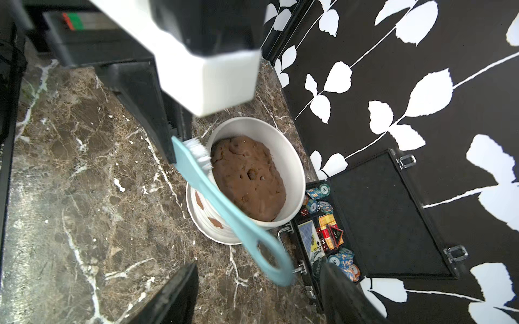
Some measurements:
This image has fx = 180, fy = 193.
Is the lumpy brown mound left or right of the gripper, and by how much? Give it in metres. No need to be exact.
Left: 0.02 m
What's the approach distance from the fingertips to the lumpy brown mound? Give it in metres. No need to be exact.
About 0.25 m
